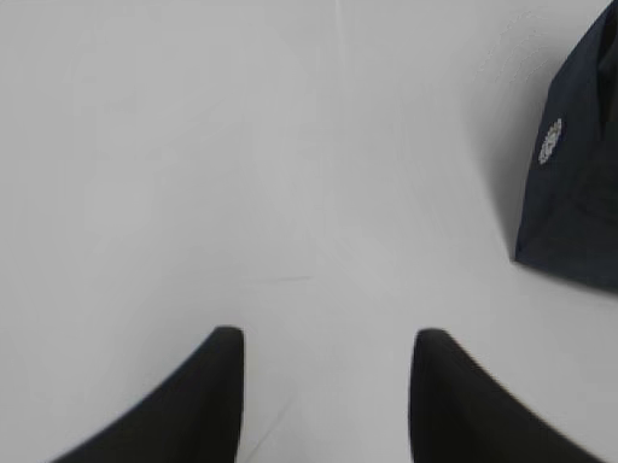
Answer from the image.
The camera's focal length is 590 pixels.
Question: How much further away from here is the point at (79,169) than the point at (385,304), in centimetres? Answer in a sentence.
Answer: Compared with the point at (385,304), the point at (79,169) is farther from the lens by 9.0cm.

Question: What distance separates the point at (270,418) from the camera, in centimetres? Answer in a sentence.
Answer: Relative to the camera, the point at (270,418) sits at a depth of 34.9cm.

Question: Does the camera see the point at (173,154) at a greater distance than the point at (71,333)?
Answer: yes

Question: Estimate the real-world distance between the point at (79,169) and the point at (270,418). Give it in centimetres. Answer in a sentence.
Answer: Measured in 3D, the distance from the point at (79,169) to the point at (270,418) is 26.6cm.

